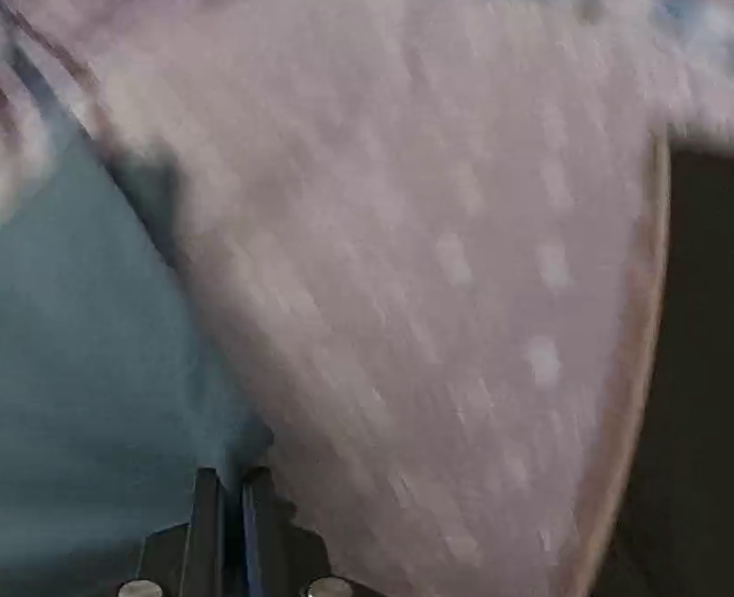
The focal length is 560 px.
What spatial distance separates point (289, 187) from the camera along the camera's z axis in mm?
243

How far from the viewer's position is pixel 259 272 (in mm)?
207

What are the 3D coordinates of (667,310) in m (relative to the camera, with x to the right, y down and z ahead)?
(0.085, 0.002, 0.139)

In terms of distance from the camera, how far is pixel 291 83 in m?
0.304

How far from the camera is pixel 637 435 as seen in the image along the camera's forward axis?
12.5 cm

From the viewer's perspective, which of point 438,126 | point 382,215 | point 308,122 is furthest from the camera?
point 308,122

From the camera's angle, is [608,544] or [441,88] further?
[441,88]

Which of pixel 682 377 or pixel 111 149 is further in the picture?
pixel 111 149

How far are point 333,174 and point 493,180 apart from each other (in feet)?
0.264

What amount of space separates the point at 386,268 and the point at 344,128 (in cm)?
11.1

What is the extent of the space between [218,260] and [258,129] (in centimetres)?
9.4

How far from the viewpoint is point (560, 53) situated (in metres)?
0.217

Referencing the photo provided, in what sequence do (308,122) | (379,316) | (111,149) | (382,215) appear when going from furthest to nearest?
(111,149)
(308,122)
(382,215)
(379,316)

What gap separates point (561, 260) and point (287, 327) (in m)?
0.089

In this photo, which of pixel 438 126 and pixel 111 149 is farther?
pixel 111 149

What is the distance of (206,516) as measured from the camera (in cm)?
9.0

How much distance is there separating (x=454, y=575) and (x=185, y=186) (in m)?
0.231

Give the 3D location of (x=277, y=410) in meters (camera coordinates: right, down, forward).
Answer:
(-0.026, 0.033, 0.161)

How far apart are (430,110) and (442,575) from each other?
189 mm

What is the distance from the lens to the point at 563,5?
242 mm

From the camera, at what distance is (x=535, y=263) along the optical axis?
0.161 metres

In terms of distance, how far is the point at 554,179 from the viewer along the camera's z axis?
0.575 feet

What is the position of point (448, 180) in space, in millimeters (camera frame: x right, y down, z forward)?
(30, -41, 193)
